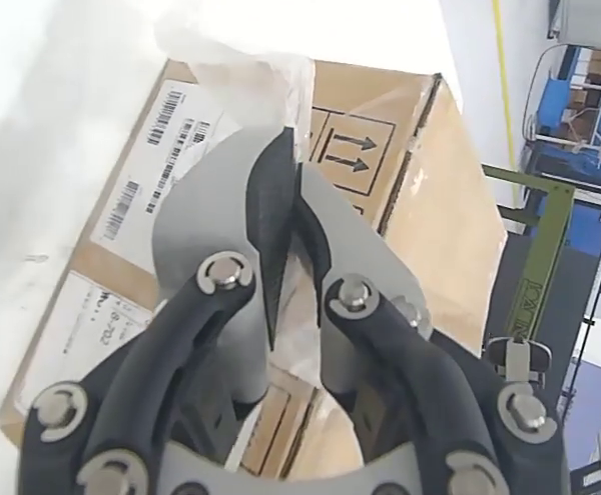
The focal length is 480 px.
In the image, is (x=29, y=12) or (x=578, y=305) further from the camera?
(x=578, y=305)

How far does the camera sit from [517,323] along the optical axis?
1.121m

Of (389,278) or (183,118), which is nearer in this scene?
(389,278)

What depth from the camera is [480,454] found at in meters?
0.069

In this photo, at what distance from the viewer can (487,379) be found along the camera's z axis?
0.281 ft

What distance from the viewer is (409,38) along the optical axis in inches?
20.45

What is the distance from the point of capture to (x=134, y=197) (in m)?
0.253

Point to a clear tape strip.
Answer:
(248, 66)

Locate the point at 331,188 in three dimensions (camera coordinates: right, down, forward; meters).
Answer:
(0.008, -0.015, 0.123)

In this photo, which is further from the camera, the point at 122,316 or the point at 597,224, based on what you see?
the point at 597,224

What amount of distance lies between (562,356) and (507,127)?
9.953 feet

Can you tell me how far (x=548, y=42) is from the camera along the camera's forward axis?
4.323 meters

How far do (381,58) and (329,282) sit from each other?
443mm

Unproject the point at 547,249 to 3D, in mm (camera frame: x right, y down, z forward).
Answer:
(580, 5, 1135)

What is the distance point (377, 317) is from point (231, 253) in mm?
30

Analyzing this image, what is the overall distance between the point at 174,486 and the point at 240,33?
0.985 ft

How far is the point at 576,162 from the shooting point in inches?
181.83

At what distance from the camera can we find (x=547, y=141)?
4.726m
